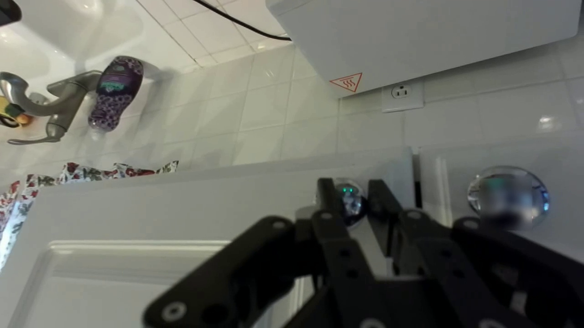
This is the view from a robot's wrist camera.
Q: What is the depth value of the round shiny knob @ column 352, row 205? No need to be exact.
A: 18cm
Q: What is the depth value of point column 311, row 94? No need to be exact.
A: 69cm
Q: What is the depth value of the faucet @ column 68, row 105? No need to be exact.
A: 98cm
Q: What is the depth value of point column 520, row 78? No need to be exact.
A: 52cm
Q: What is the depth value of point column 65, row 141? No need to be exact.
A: 104cm
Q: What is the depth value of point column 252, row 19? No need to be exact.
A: 74cm
